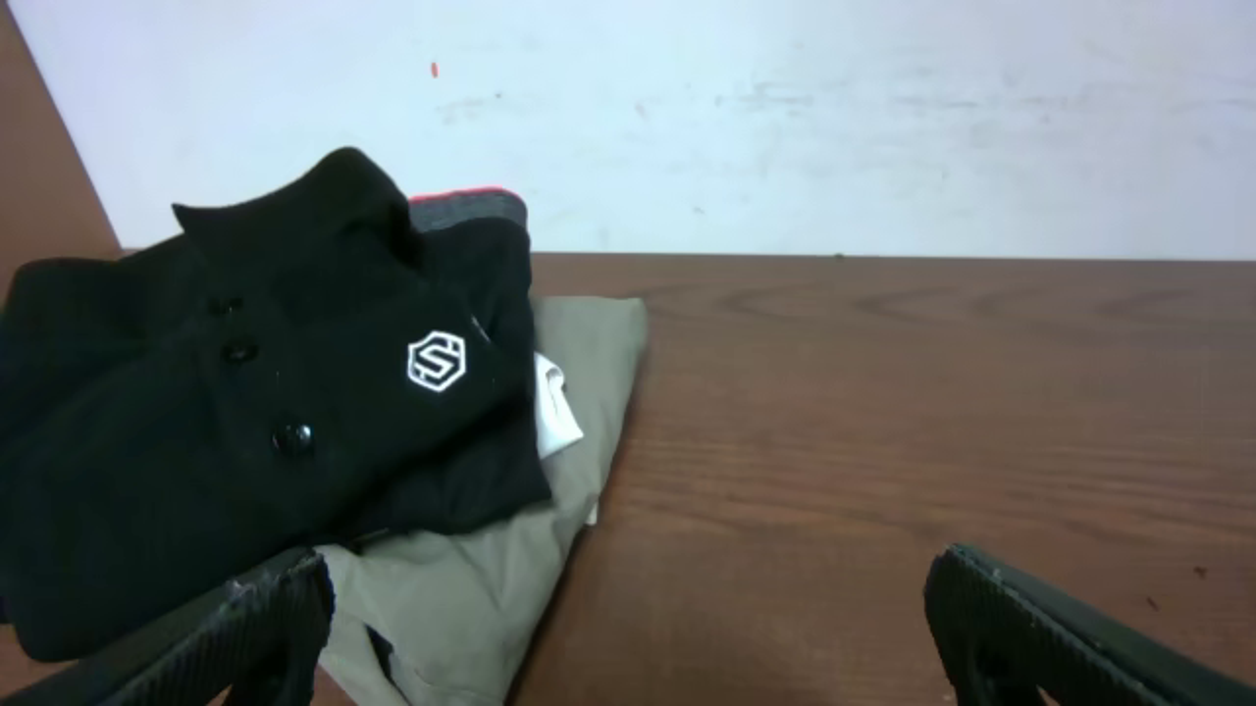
would the small white hexagon logo at pixel 438,353 be more than 45 mm across
Return a boolean.

false

Let me know the depth of the small white hexagon logo at pixel 438,353. A rough figure will do.

235 mm

